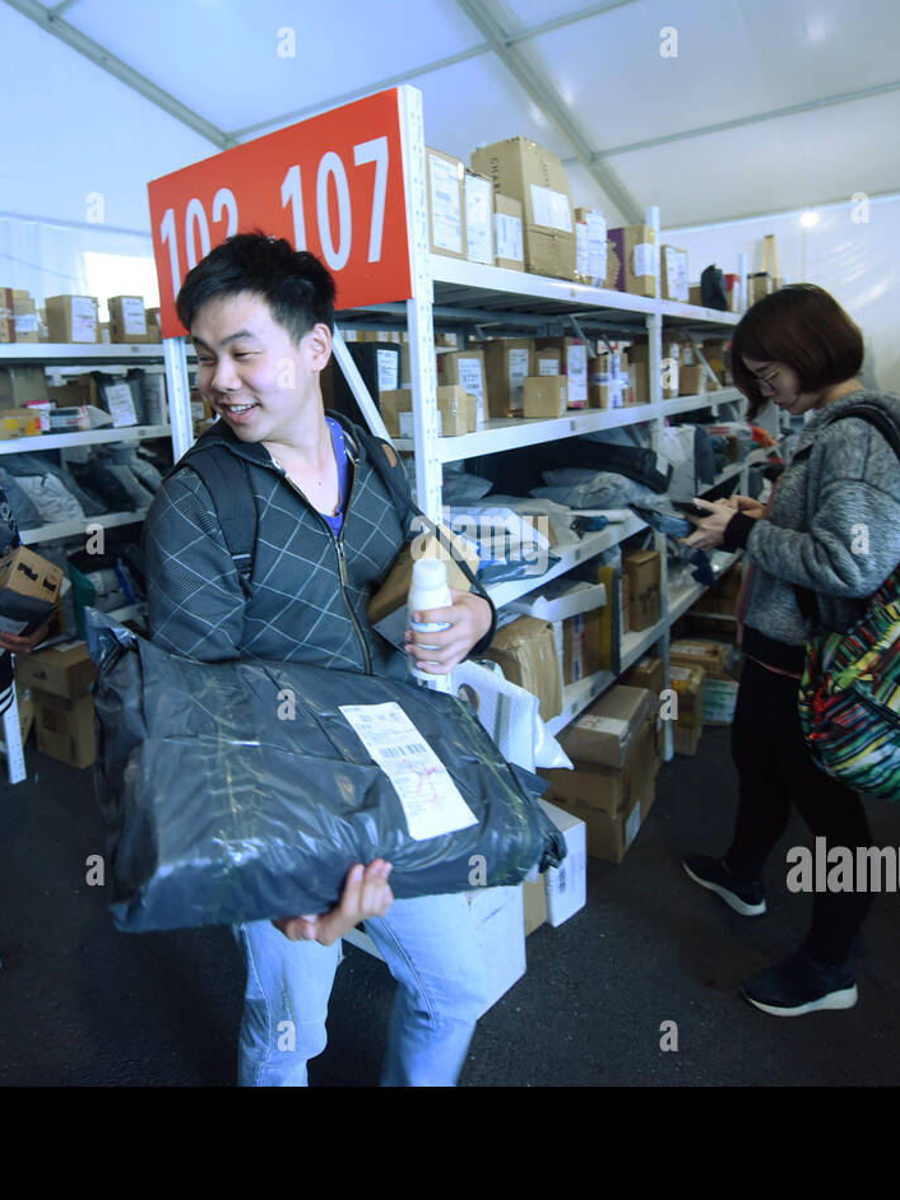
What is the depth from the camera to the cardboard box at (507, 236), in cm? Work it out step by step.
Edge pixels: (506, 195), (509, 269)
True size parallel to the image plane: about 19.0 cm
Size in the image = sqrt((509 - 506)^2 + (269 - 195)^2) = 74 px
Focal length: about 820 px
Depth = focal length * true size / size in the image = 820 * 19.0 / 74 = 210.5 cm
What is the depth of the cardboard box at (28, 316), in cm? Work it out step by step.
Edge pixels: (25, 290), (29, 342)
True size parallel to the image plane: about 22.2 cm
Size in the image = sqrt((29 - 25)^2 + (342 - 290)^2) = 52 px
Depth = focal length * true size / size in the image = 820 * 22.2 / 52 = 350.1 cm
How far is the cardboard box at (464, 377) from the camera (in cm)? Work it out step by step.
Edge pixels: (482, 351), (482, 414)
True size parallel to the image plane: about 17.8 cm
Size in the image = 414 - 351 = 63 px
Depth = focal length * true size / size in the image = 820 * 17.8 / 63 = 231.7 cm
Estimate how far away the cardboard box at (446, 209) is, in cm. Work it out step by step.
Edge pixels: (445, 154), (446, 255)
True size parallel to the image plane: about 22.4 cm
Size in the image = sqrt((446 - 445)^2 + (255 - 154)^2) = 101 px
Depth = focal length * true size / size in the image = 820 * 22.4 / 101 = 181.9 cm
